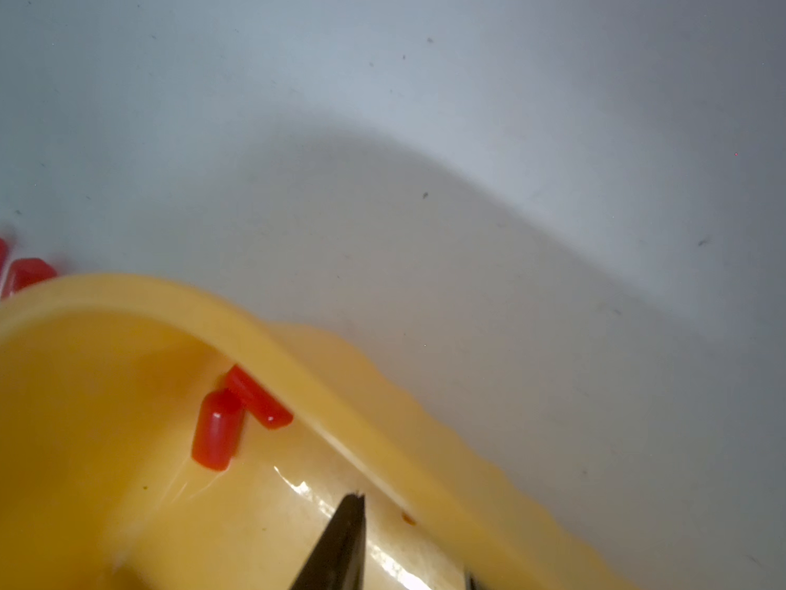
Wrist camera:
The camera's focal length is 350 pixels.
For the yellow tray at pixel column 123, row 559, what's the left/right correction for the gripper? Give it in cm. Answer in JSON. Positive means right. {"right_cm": -10.1}
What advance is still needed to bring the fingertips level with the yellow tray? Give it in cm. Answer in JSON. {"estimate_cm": 1.2}
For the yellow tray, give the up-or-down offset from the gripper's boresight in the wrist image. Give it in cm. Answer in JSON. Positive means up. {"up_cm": -4.0}
